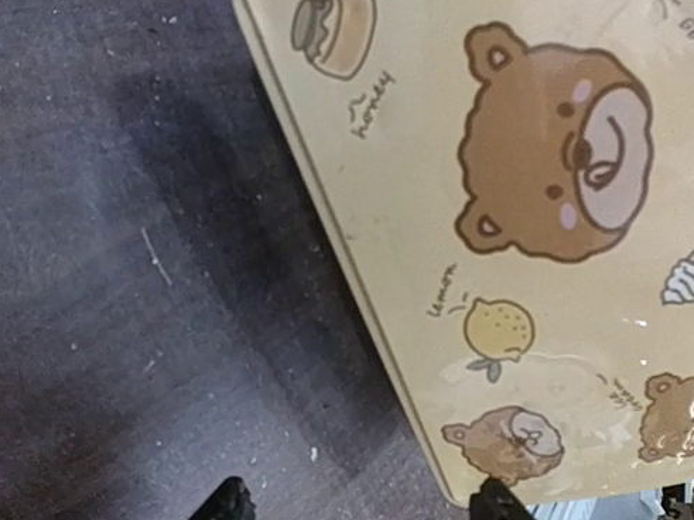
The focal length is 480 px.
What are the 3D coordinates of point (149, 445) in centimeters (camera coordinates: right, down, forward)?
(-5.6, 5.2, 12.0)

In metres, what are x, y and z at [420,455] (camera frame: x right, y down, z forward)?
(0.034, 0.091, 0.207)

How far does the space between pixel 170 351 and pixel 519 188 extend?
10.4 centimetres

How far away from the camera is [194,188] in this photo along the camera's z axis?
145 millimetres

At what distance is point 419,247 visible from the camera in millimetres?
115

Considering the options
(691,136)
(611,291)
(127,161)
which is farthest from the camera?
(127,161)

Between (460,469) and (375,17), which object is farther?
(460,469)

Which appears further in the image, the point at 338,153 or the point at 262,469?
the point at 262,469

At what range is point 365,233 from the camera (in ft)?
0.387

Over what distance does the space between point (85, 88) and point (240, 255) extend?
73mm

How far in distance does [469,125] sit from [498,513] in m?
0.079

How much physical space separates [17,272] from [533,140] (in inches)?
5.01

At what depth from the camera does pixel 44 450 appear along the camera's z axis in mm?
99

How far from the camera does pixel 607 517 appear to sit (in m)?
0.417

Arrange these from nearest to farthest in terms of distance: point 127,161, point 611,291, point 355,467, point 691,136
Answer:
1. point 691,136
2. point 611,291
3. point 127,161
4. point 355,467

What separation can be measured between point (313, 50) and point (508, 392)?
102mm

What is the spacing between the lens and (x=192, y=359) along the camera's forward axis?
5.34 inches

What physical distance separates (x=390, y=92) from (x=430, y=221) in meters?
0.032

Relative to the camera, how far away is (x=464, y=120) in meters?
0.097

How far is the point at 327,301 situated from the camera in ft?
0.589

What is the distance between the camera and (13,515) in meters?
0.088

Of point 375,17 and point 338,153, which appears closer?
point 375,17

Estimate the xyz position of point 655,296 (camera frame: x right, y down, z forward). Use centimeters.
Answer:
(7.5, 0.9, 10.0)
